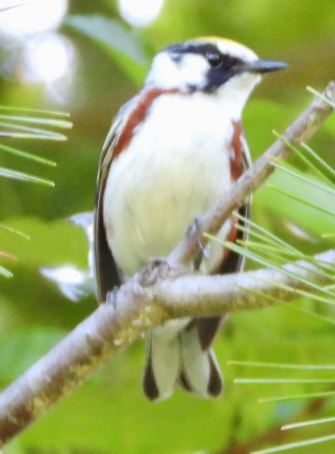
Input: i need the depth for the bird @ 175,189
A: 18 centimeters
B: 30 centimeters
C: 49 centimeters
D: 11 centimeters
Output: B
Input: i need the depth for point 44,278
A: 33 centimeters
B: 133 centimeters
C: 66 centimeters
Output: A
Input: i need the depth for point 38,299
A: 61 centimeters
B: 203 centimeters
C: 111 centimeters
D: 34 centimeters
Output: D
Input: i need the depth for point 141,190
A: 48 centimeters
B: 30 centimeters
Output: B
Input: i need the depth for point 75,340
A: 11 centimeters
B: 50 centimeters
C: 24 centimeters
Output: C
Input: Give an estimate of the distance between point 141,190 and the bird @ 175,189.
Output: 1 centimeter
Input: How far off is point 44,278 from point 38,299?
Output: 1 centimeter
